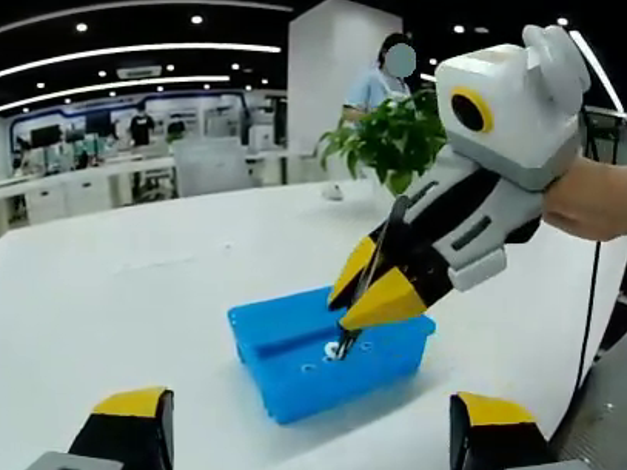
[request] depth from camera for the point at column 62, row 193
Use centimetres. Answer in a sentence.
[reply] The point at column 62, row 193 has a depth from the camera of 192.1 centimetres.
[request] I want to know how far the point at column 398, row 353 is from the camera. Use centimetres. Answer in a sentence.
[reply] The point at column 398, row 353 has a depth from the camera of 26.5 centimetres.
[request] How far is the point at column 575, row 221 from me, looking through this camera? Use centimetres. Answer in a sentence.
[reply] Measured from the camera, the point at column 575, row 221 is 15.8 centimetres away.
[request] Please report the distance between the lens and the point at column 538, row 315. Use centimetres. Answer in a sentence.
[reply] From the lens, the point at column 538, row 315 is about 36.5 centimetres away.
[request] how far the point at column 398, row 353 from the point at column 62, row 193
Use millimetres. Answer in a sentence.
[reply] In the real scene, the point at column 398, row 353 and the point at column 62, row 193 are separated by 2618 millimetres, point to point.
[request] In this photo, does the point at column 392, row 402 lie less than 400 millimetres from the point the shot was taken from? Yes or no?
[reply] yes
